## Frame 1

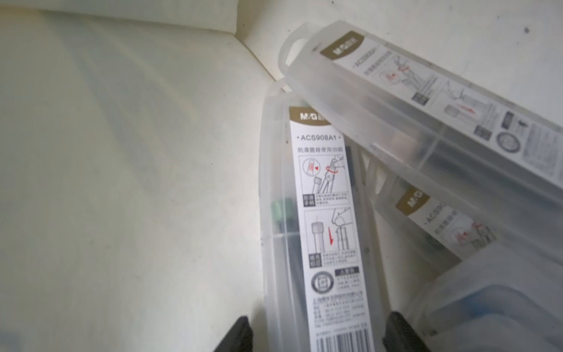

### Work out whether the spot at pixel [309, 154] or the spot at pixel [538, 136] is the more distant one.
spot at pixel [309, 154]

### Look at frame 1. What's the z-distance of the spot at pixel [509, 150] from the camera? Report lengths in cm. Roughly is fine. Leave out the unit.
8

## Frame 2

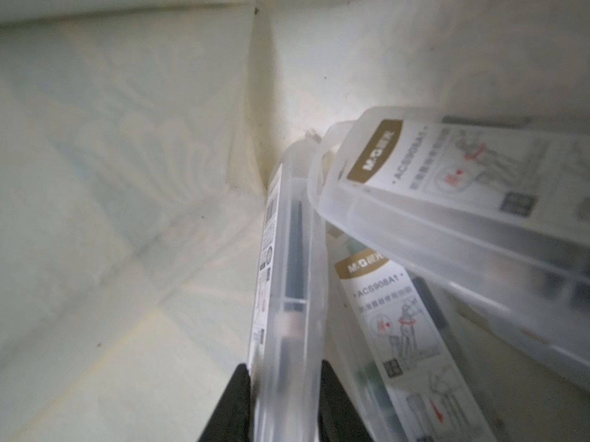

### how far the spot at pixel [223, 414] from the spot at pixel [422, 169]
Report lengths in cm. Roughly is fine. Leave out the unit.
8

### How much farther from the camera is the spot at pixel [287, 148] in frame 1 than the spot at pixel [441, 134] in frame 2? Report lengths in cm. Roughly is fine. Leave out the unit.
5

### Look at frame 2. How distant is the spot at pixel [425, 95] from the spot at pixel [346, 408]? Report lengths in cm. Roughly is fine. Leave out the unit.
9

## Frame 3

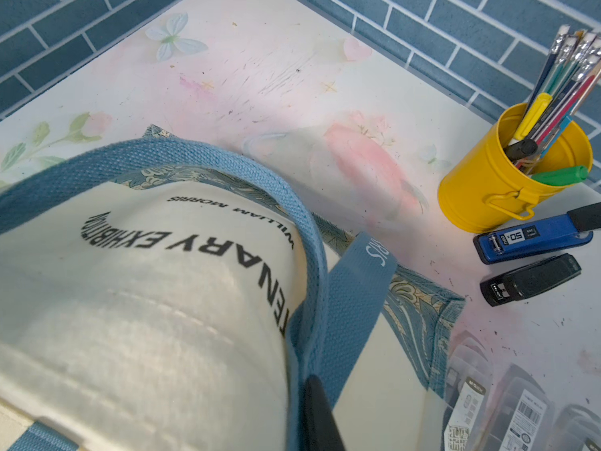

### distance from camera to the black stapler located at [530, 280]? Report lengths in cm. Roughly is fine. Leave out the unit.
32

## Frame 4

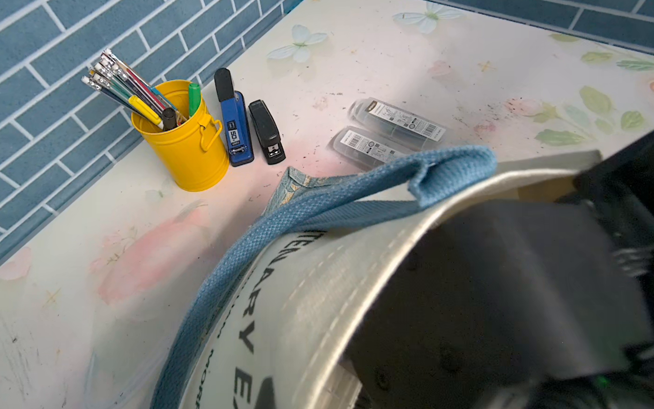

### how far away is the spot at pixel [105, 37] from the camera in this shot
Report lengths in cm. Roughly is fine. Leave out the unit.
41

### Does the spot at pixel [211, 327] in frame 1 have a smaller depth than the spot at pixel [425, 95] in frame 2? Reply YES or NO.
NO

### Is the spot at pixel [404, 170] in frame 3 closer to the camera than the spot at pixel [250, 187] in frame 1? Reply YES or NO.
NO

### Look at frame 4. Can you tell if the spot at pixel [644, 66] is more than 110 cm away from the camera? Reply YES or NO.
NO

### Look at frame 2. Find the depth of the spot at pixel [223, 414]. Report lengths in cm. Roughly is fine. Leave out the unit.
7

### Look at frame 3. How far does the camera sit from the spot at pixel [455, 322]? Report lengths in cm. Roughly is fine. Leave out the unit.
33

